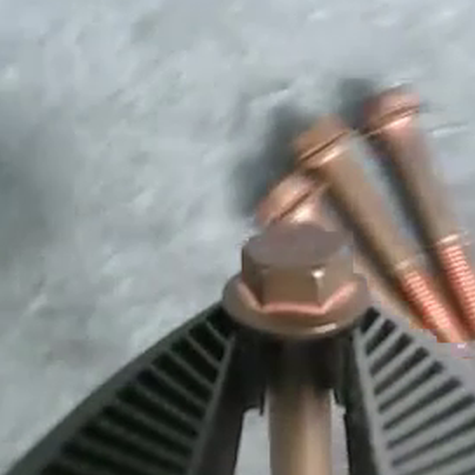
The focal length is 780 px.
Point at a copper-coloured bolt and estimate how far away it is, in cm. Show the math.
Position in the image: (392, 110)
Edge pixels: (384, 93), (466, 320)
Size in pixels = sqrt((466 - 384)^2 + (320 - 93)^2) = 241 px
Real size ≈ 6.9 cm
Distance = focal length * real size / size in pixels = 780 * 6.9 / 241 = 22.3 cm
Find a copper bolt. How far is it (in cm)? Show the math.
Position in the image: (322, 147)
Edge pixels: (311, 128), (455, 315)
Size in pixels = sqrt((455 - 311)^2 + (315 - 128)^2) = 236 px
Real size ≈ 6.6 cm
Distance = focal length * real size / size in pixels = 780 * 6.6 / 236 = 21.8 cm
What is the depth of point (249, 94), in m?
0.23
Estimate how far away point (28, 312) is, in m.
0.19
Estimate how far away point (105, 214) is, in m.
0.20
